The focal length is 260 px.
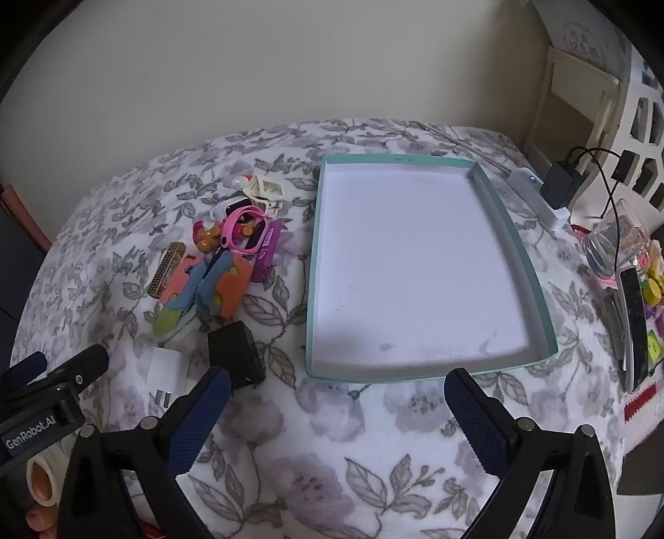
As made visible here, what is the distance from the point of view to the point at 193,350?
0.229m

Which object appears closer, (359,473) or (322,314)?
(359,473)

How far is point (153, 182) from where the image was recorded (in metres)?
0.452

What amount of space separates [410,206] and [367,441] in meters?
0.266

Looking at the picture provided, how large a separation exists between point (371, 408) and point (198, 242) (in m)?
0.256

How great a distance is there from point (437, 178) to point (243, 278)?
0.967ft

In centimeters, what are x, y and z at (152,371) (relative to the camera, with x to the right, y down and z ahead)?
(-17.4, 9.4, 19.1)

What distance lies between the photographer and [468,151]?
0.388 metres

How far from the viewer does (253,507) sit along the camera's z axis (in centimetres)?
13.8

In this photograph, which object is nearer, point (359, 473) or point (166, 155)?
point (359, 473)

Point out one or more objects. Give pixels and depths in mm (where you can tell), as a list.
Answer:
- remote (635,325)
- pink watch (243,230): 281 mm
- white charger (163,369): 193 mm
- empty teal-rimmed tray (537,287): 204 mm
- black charger (236,354): 195 mm
- tape roll (43,480)

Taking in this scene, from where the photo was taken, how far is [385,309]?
234mm

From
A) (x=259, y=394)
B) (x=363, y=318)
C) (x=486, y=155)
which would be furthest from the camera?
(x=486, y=155)

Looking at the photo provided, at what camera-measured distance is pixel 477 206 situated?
30.4 cm

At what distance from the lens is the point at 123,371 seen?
0.216m

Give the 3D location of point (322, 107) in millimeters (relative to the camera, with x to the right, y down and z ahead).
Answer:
(-21, -349, 476)

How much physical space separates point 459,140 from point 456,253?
30.9 centimetres

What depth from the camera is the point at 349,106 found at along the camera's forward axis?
472 millimetres
